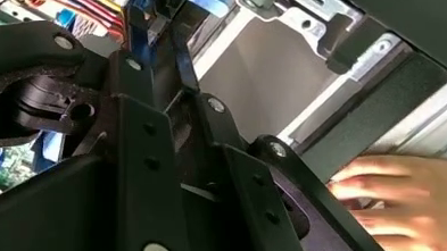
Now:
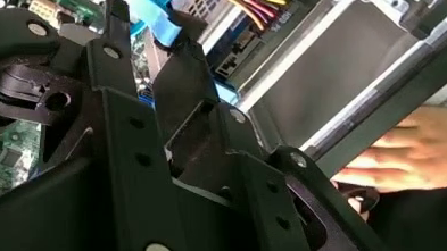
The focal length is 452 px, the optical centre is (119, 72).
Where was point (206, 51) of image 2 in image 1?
hidden
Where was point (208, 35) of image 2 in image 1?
hidden
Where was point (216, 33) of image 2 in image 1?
hidden
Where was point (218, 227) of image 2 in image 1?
on the gripper
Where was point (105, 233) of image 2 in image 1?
on the gripper
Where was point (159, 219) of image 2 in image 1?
on the gripper
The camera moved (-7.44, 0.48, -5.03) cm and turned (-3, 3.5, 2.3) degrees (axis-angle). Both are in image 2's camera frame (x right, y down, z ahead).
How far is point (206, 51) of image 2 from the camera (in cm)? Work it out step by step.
Same point in image 1: hidden, so can't triangulate
Depth by eye ≈ 23.0 cm
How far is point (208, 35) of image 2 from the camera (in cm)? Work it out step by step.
Same point in image 1: hidden, so can't triangulate
Depth by eye ≈ 23.0 cm
